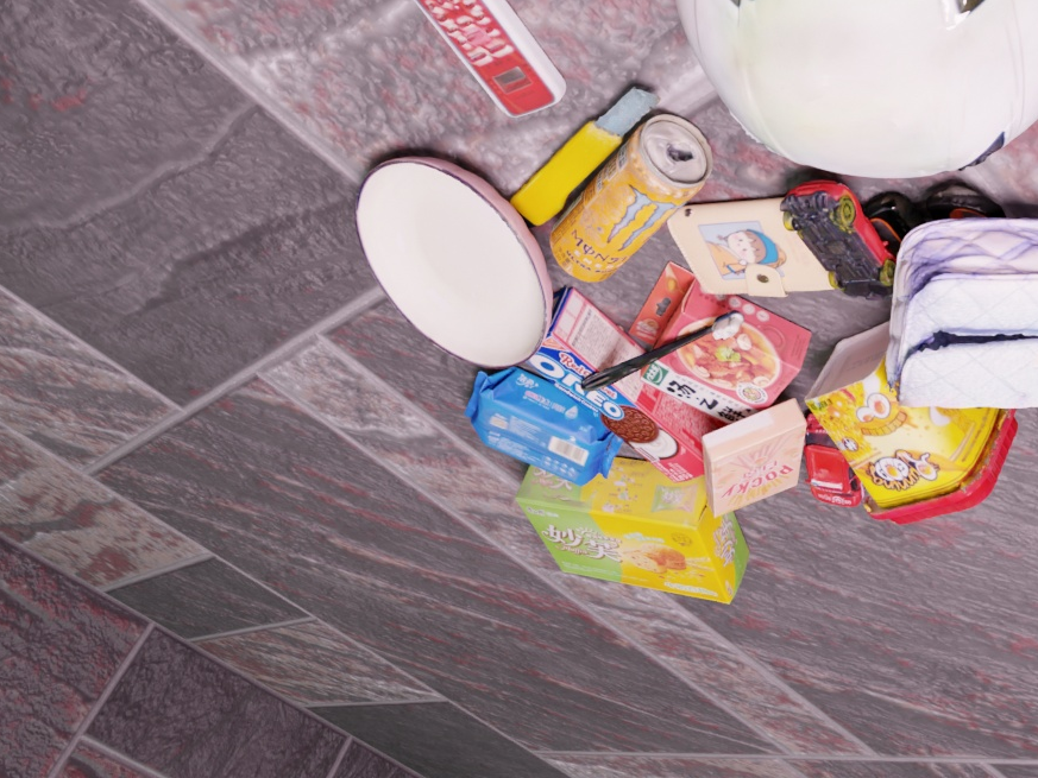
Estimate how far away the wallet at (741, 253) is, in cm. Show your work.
Opposite edges: (667, 223), (835, 288)
Physical size ≈ 13.1 cm
Size in the image = √((835 − 667)² + (288 − 223)²) = 180 px
Focal length ≈ 1090 px
Distance from the camera = focal length × physical size ÷ size in the image = 1090 × 13.1 ÷ 180 = 79.3 cm
